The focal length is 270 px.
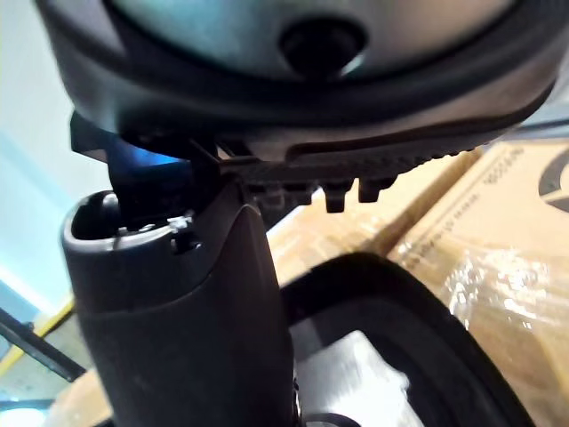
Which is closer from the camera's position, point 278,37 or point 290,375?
point 278,37

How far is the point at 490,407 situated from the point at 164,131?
150 mm

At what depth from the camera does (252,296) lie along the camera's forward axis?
6.6cm

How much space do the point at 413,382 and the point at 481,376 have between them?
0.028m

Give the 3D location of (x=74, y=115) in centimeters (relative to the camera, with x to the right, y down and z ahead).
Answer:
(-5.1, -2.4, 6.4)

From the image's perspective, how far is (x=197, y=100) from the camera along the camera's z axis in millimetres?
53

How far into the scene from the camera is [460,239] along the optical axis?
6.58 inches

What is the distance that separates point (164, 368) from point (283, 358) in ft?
0.105

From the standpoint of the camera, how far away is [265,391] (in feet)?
0.220

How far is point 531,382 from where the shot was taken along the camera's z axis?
103mm

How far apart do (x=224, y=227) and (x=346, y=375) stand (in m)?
0.122

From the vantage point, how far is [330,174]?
0.263 feet

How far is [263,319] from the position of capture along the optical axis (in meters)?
0.069

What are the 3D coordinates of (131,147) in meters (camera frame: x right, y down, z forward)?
(-0.035, -0.016, 0.060)

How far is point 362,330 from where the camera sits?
15.7cm

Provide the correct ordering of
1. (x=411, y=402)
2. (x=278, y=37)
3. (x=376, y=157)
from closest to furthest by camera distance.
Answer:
1. (x=278, y=37)
2. (x=376, y=157)
3. (x=411, y=402)

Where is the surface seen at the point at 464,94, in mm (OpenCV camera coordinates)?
(34, -24, 53)

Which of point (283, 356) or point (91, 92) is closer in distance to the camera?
point (91, 92)

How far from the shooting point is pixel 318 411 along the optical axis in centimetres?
13.7

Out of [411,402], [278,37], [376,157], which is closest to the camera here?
[278,37]

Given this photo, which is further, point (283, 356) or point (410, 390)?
point (410, 390)
